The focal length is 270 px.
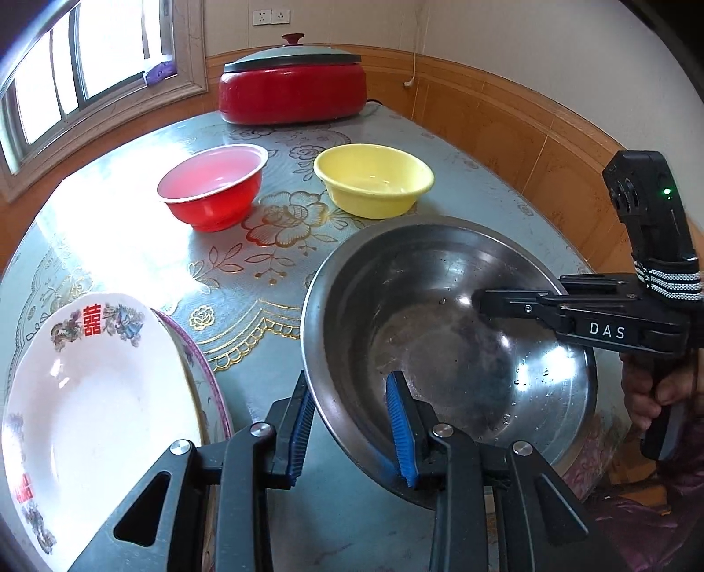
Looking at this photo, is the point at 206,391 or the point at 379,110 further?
the point at 379,110

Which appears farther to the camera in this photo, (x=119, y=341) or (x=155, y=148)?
(x=155, y=148)

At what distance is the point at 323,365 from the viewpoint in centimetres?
10.9

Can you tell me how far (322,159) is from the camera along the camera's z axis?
0.24 m

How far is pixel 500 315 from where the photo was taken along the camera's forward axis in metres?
0.17

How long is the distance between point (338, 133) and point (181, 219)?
1.093ft

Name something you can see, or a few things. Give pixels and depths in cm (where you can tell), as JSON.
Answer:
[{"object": "red cooker", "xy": [293, 84], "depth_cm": 34.8}, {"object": "red bowl", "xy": [214, 187]}, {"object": "desk", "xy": [273, 273], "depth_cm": 20.9}, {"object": "yellow bowl", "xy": [374, 181], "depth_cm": 28.5}, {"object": "metal bowl", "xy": [440, 343], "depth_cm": 17.6}]

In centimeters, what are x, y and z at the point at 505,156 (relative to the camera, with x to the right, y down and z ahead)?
(68.2, -66.1, 90.7)

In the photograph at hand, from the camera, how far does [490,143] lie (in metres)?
0.95

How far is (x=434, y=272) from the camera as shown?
0.18m

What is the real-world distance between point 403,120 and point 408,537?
0.68 m

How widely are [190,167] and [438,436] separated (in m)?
0.32

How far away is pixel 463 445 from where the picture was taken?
6.9cm

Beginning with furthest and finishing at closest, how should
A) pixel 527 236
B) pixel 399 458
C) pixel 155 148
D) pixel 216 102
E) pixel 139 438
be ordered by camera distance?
pixel 216 102 > pixel 155 148 > pixel 527 236 > pixel 139 438 > pixel 399 458

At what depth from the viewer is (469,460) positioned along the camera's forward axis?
2.45 inches

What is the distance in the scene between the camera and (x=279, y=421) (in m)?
0.09

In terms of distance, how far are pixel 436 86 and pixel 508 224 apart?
1.36 m

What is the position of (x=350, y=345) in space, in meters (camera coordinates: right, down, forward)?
(0.000, 0.021, 0.149)
